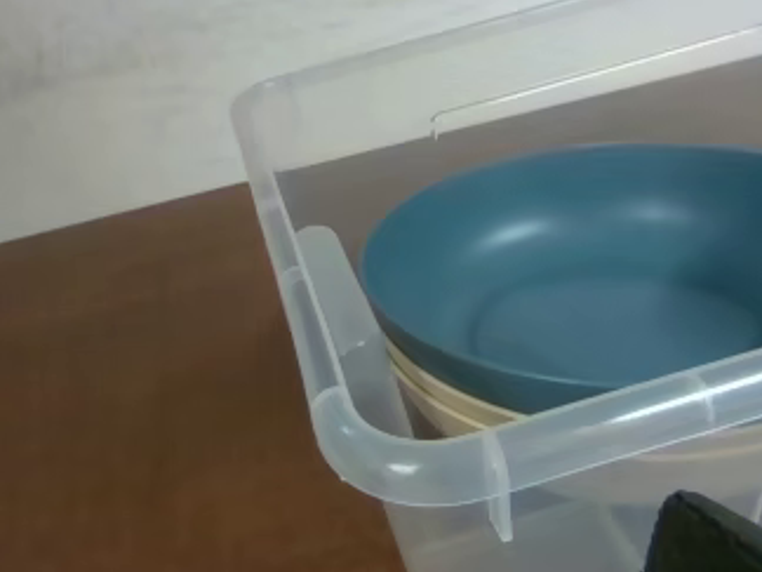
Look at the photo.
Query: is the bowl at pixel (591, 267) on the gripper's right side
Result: Yes.
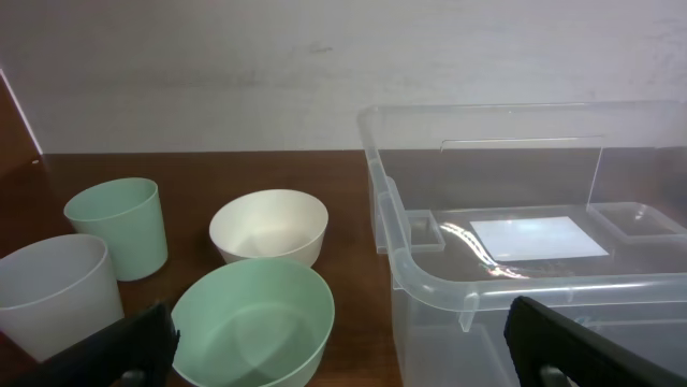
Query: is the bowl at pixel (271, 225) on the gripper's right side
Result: No.
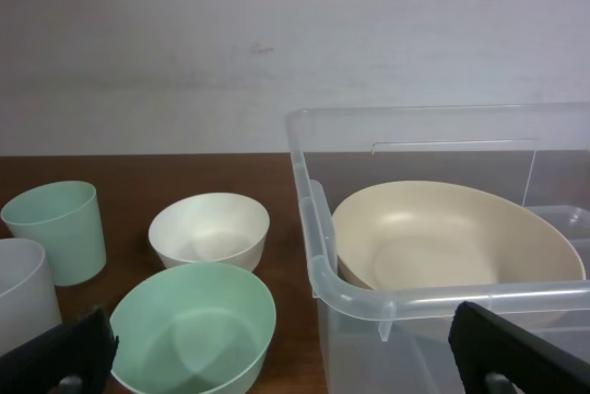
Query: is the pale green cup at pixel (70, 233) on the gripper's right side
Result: No.
